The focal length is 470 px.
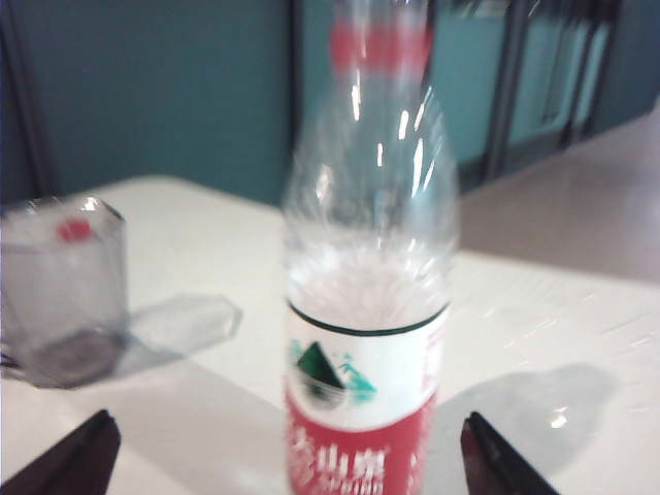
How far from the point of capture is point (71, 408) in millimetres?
281

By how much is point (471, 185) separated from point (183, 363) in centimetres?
313.4

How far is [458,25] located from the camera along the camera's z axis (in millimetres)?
2540

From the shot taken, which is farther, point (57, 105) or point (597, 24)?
point (597, 24)

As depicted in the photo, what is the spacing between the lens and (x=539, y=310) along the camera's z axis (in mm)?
400

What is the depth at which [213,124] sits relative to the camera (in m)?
1.614

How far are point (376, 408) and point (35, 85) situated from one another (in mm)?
1374

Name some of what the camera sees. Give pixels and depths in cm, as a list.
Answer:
- bottle (367,309): 14.5 cm

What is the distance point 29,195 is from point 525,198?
8.998 feet

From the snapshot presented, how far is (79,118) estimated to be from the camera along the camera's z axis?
1.292 metres

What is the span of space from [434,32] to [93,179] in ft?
5.997

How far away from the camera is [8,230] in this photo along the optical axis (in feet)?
0.886

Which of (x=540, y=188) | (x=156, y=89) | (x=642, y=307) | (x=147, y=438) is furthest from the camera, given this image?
(x=540, y=188)

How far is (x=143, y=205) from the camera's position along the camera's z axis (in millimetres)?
599

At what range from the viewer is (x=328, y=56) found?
1.904 meters

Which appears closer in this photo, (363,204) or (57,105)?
(363,204)

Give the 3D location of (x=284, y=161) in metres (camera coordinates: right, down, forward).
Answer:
(-0.210, -0.344, 1.902)

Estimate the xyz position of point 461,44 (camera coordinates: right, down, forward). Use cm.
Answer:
(69.8, -111.9, 262.1)
